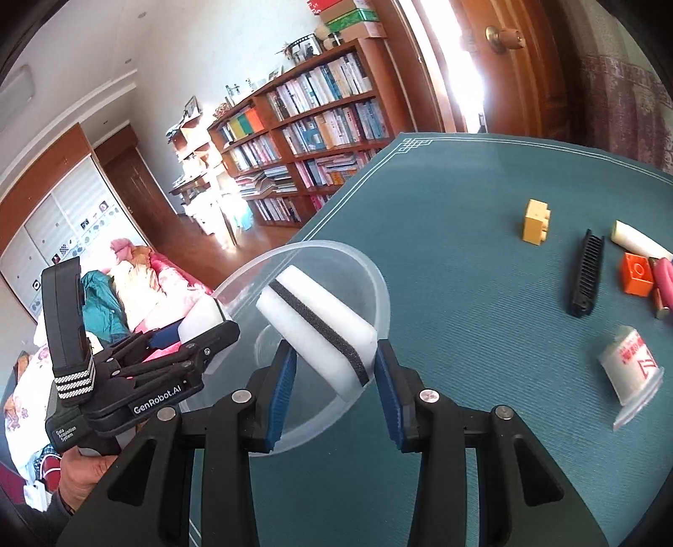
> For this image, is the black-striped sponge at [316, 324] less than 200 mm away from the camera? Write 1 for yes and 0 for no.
1
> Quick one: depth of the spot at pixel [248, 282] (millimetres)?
299 mm
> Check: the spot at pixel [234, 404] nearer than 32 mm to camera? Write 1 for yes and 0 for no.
0
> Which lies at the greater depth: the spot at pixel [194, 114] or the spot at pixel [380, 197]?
The spot at pixel [194, 114]
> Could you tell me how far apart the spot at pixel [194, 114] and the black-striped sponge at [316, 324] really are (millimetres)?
2744 mm
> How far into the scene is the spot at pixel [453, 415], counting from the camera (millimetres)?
64 mm
